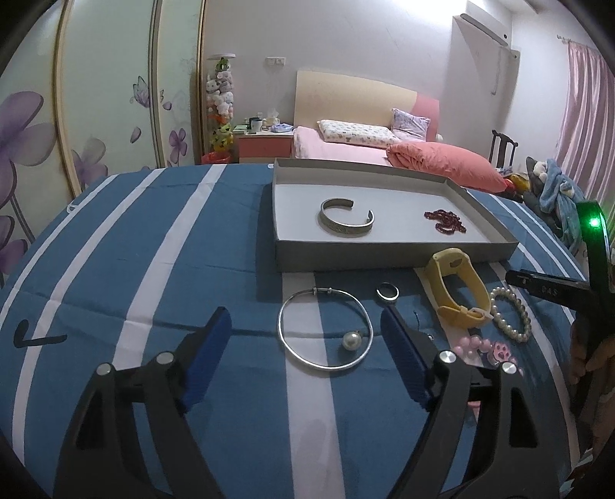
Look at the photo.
Operator: Compute the depth of the yellow watch strap @ (457, 292) in camera coordinates.
[A] 203 millimeters
[B] 101 millimeters
[C] 143 millimeters
Robot: A
Operator: Quick one: the silver cuff @ (347, 221) nearer the lens than the shallow grey box @ (346, 256)?
[A] No
[B] Yes
Robot: A
Operator: From where this photo was taken, how far away is pixel (285, 68)?
[A] 1644 millimeters
[B] 670 millimeters
[C] 1049 millimeters
[D] 427 millimeters
Robot: A
Operator: How far off is the pink quilt @ (442, 165) from whoever took this picture?
[A] 1066 millimeters
[B] 1535 millimeters
[C] 741 millimeters
[D] 514 millimeters
Robot: A
Operator: Work out how much farther the nightstand @ (263, 148) lies from the camera than pixel (381, 401) does.
[A] 892 millimeters
[B] 3183 millimeters
[C] 472 millimeters
[D] 1685 millimeters
Robot: D
